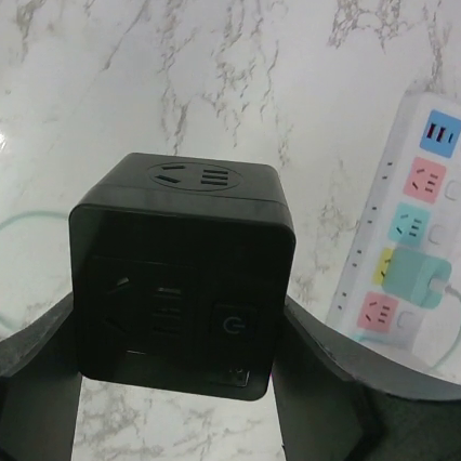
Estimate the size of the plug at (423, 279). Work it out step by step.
Real size ≈ 5.1 cm
Opposite edges: (389, 266), (444, 287)
Size in pixels = √((444 − 389)² + (287 − 266)²) = 59 px
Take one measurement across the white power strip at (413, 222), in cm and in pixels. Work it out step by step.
Real size ≈ 8.5 cm
Opposite edges: (366, 206), (455, 237)
Size in pixels = √((455 − 366)² + (237 − 206)²) = 94 px
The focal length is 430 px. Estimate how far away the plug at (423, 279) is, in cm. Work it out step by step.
Depth = focal length × real size ÷ size in pixels = 430 × 5.1 ÷ 59 = 37.2 cm
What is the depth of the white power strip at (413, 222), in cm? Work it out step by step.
Depth = focal length × real size ÷ size in pixels = 430 × 8.5 ÷ 94 = 38.9 cm
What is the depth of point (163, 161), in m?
0.146
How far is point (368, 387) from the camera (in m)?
0.068
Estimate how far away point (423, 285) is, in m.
0.341
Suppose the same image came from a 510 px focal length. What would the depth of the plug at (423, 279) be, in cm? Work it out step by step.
Depth = focal length × real size ÷ size in pixels = 510 × 5.1 ÷ 59 = 44.1 cm
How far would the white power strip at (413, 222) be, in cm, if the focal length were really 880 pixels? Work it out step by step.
Depth = focal length × real size ÷ size in pixels = 880 × 8.5 ÷ 94 = 79.6 cm
